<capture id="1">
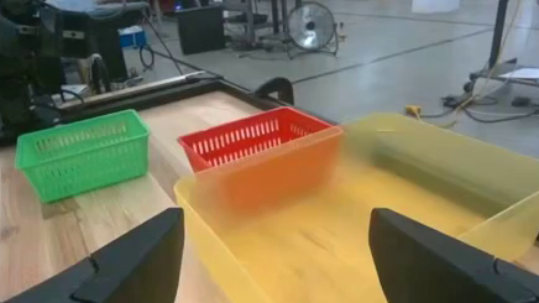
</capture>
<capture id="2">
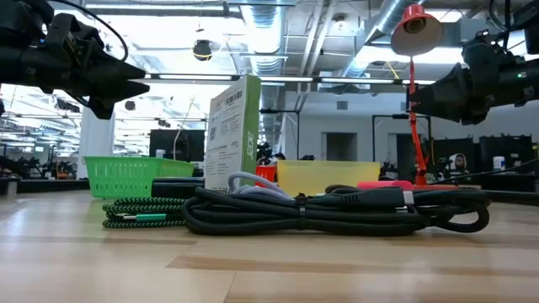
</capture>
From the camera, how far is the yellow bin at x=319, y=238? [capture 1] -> About 1.2 feet.
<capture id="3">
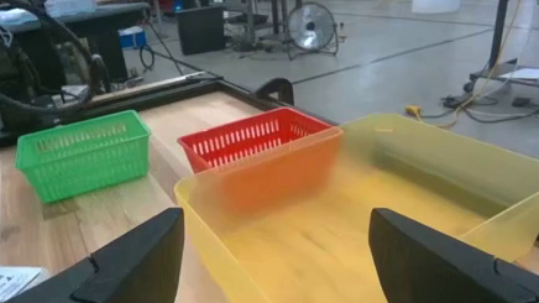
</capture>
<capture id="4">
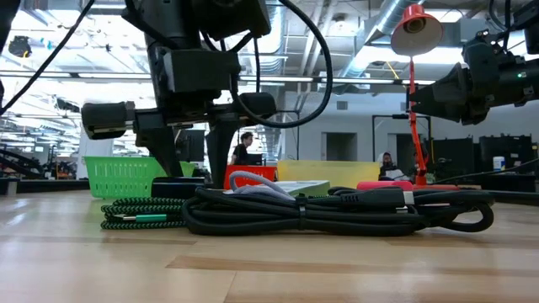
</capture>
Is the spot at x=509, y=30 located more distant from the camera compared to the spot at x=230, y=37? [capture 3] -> no
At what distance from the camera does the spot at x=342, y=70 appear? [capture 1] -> 12.6 feet.
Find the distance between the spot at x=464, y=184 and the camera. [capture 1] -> Depth: 1.3 feet.
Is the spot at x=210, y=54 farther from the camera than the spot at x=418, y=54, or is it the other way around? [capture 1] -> The farther one is the spot at x=210, y=54.
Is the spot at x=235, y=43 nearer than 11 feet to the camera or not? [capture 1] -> no
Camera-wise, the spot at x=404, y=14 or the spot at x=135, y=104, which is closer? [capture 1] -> Looks like the spot at x=135, y=104.
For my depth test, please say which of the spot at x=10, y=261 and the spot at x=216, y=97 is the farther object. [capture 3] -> The spot at x=216, y=97 is further.
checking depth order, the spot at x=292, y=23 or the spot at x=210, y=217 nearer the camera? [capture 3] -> The spot at x=210, y=217 is in front.
